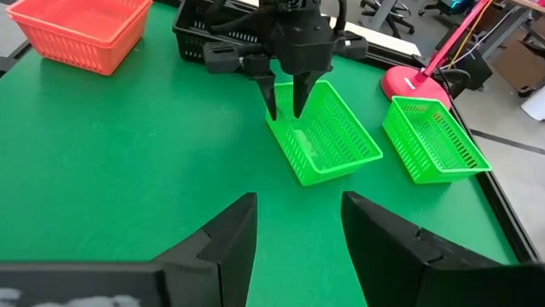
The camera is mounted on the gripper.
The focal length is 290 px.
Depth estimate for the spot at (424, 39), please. About 111.4 in.
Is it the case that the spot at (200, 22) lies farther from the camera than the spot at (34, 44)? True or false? True.
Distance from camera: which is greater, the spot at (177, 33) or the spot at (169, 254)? The spot at (177, 33).
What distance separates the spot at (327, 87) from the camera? About 16.4 in.
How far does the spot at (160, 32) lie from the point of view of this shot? About 18.6 in.
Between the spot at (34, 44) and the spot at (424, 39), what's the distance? About 126.6 in.
